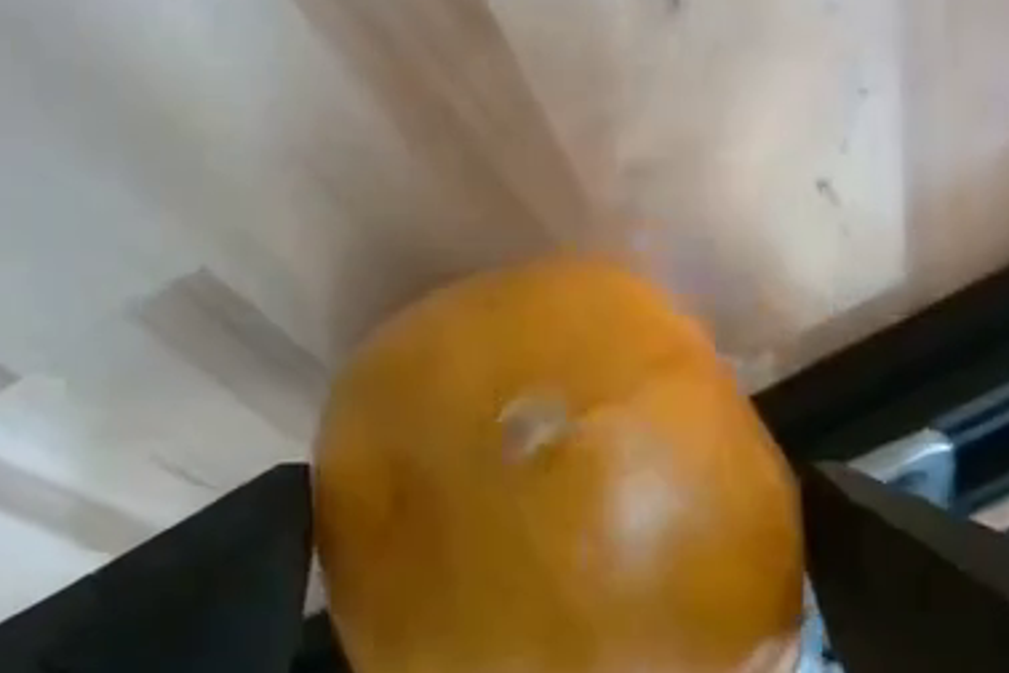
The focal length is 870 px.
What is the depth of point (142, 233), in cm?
10.0
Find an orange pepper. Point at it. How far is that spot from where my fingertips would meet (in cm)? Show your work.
Where the fingertips would meet: pixel (582, 507), depth: about 10.9 cm
Orange pepper: pixel (561, 530), depth: about 8.5 cm
Ahead = object depth - fingertip depth = 8.5 - 10.9 = -2.4 cm
Right of the fingertips: about -0.4 cm
Down from the fingertips: about -0.2 cm
Straight-line distance = sqrt(ahead^2 + right^2 + down^2) = sqrt((-2.4)^2 + (-0.4)^2 + (-0.2)^2) = 2.4 cm
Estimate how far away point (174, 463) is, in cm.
13.8
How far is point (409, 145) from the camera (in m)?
0.10
